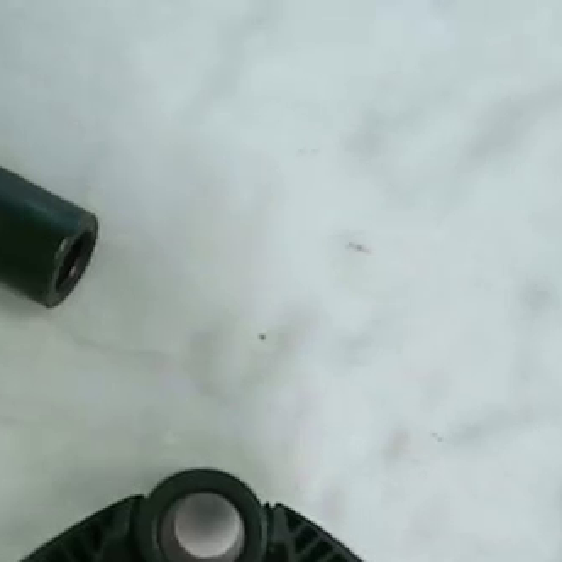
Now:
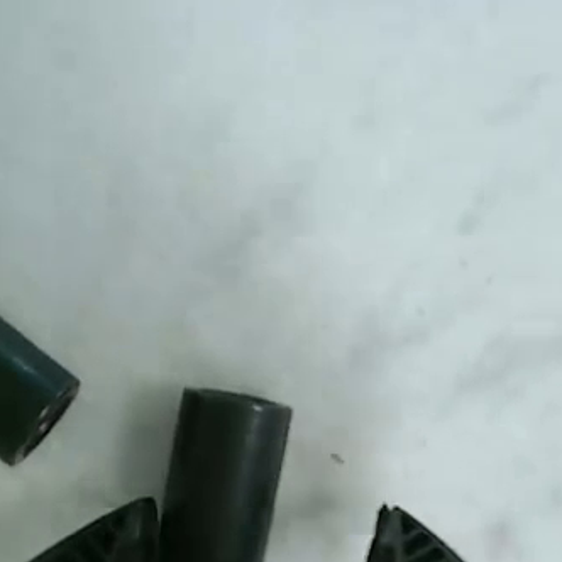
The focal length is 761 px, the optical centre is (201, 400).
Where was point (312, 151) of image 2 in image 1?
out of view
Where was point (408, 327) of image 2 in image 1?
[406, 123]
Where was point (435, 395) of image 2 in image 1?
[444, 185]
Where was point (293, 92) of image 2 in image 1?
out of view
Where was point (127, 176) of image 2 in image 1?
[111, 32]
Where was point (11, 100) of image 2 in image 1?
out of view
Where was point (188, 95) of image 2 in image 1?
out of view
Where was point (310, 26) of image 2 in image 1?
out of view
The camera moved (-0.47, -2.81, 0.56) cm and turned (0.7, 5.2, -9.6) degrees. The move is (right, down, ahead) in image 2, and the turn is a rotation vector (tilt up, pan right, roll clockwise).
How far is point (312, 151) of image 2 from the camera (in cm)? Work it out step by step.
Same point in image 1: out of view, so can't triangulate
Estimated depth ≈ 12.7 cm
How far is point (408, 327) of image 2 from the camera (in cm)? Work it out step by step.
Same point in image 1: (406, 123)
Lens distortion: small
With the camera's turn undone = (406, 123) rotated by (-0.7, -5.2, 9.6) degrees = (374, 171)
Parallax in y = 171 - 327 = -156 px
Pixels from centre = 171 - 400 = -229 px
Depth = (focal length · move down - pixels from centre · move ahead) / parallax = (761 · (-2.81) - (-229) · 0.56) / (-156) = (-2138.41 - (-128.24)) / (-156) = -2010.17 / (-156) = 12.9 cm
